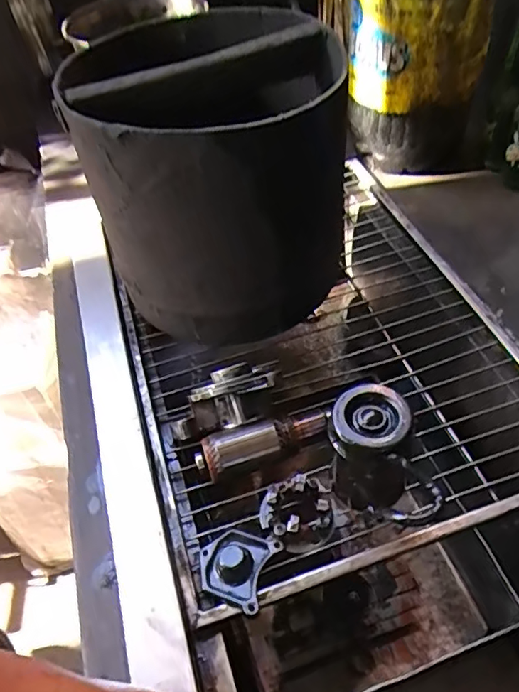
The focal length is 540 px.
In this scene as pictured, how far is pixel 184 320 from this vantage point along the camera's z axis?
2.040ft

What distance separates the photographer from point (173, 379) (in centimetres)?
63.9

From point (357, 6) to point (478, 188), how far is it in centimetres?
30.8

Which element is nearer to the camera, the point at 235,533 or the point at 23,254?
the point at 235,533

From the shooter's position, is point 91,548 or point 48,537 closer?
point 91,548

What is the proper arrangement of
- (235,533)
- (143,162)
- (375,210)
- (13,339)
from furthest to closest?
1. (13,339)
2. (375,210)
3. (235,533)
4. (143,162)

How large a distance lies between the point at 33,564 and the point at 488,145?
1353 mm

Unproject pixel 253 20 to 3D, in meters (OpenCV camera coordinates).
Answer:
(-0.007, -0.352, 0.576)

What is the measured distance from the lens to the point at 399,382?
1.982 feet

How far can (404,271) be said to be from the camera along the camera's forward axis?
0.717 meters

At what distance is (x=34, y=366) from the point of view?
0.904 m

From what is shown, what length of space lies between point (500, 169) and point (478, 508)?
52.9 cm

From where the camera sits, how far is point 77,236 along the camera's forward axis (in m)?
0.962

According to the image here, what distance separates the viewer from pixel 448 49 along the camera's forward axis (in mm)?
673

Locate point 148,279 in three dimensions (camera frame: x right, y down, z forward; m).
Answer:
(-0.128, -0.077, 0.617)

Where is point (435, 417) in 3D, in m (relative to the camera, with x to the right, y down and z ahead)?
(0.188, 0.076, 0.574)

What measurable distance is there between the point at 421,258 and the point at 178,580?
0.502 metres

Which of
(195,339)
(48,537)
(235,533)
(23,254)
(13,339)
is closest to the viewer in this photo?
(235,533)

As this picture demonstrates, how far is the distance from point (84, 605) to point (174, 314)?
12.13 inches

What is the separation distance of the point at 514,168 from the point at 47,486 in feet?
3.382

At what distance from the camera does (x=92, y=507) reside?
20.33 inches

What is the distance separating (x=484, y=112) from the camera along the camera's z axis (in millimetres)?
799

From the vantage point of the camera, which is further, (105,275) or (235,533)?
(105,275)
